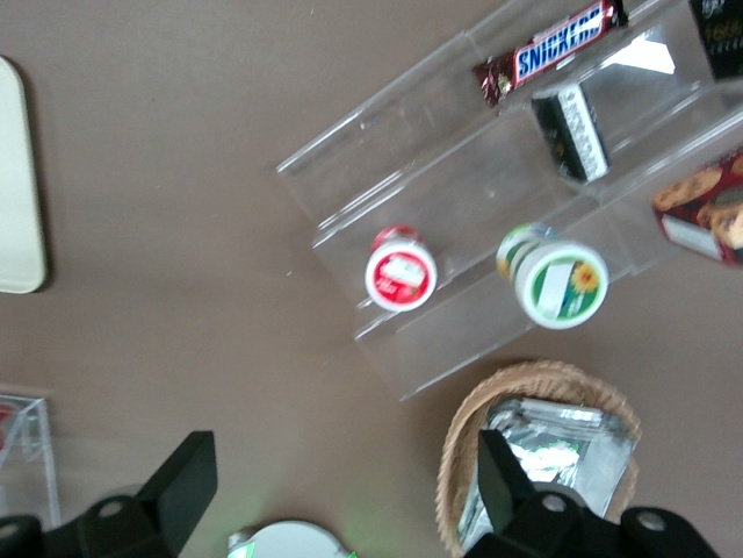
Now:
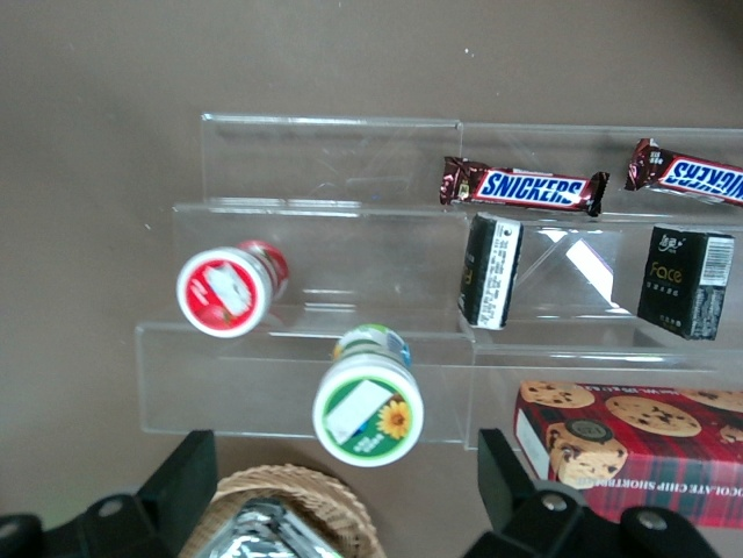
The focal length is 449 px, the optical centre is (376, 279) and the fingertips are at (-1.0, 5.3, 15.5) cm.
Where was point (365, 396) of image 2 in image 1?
[555, 277]
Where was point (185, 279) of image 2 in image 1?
[371, 285]
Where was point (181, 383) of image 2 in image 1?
[405, 354]
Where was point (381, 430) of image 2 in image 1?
[578, 292]
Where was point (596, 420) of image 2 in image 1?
[732, 188]
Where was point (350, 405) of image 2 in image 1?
[548, 288]
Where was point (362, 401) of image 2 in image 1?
[555, 281]
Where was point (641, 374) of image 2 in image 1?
out of view
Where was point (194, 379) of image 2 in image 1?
[413, 346]
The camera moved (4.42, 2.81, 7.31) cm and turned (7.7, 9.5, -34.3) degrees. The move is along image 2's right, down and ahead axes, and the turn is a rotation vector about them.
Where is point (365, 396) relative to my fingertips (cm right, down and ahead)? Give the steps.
In image 1: (555, 277)
Lens distortion: small
With the camera's turn undone = (555, 277) rotated by (-7.7, -9.5, 34.3) degrees = (434, 411)
Disparity in x = 434 - 365 = 69 px
Pixels from centre = 434 - 376 = 58 px
Depth = (focal length * move right - pixels from centre * move ahead) / disparity = (449 * 4.42 - 58 * 7.31) / 69 = (1984.58 - 423.98) / 69 = 1560.6 / 69 = 22.6 cm
Right of the camera = (x - centre x) * depth / focal length = (365 - 376) * 22.6 / 449 = -0.6 cm
Down from the camera = (y - centre y) * depth / focal length = (396 - 279) * 22.6 / 449 = 5.9 cm
Offset = (right, down, depth) - fingertips = (-0.6, 5.9, 22.6) - (-1.0, 5.3, 15.5) = (0.4, 0.6, 7.1) cm
Between the fingers? no
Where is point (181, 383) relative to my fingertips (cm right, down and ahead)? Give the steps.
In image 1: (405, 354)
Lens distortion: small
With the camera's turn undone = (405, 354) rotated by (-7.7, -9.5, 34.3) degrees = (267, 397)
Disparity in x = 267 - 181 = 86 px
Pixels from centre = 267 - 376 = -109 px
Depth = (focal length * move right - pixels from centre * move ahead) / disparity = (449 * 4.42 - (-109) * 7.31) / 86 = (1984.58 - (-796.79)) / 86 = 2781.37 / 86 = 32.3 cm
Right of the camera ~ -14.2 cm
Down from the camera ~ 7.5 cm
Offset = (right, down, depth) - fingertips = (-14.2, 7.5, 32.3) - (-1.0, 5.3, 15.5) = (-13.2, 2.2, 16.8) cm
Between the fingers? no
